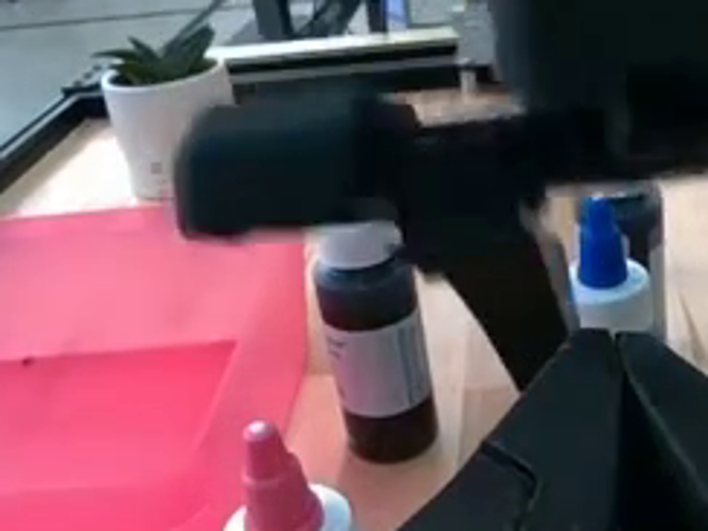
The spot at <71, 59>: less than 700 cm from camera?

Yes.

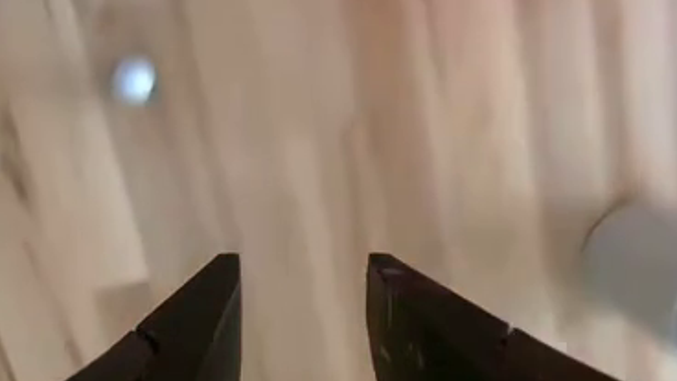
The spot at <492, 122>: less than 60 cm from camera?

Yes.

